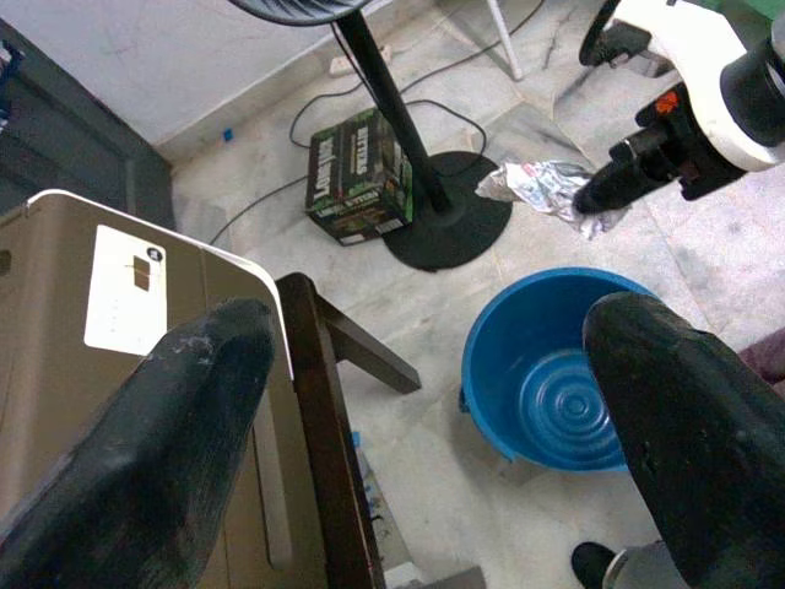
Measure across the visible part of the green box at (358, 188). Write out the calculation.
Actual size ≈ 25.1 cm
Endpoints: (331, 127), (379, 235)
Size in pixels = sqrt((379 - 331)^2 + (235 - 127)^2) = 118 px
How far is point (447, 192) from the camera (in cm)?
102.6
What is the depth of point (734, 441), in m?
0.061
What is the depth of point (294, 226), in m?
1.155
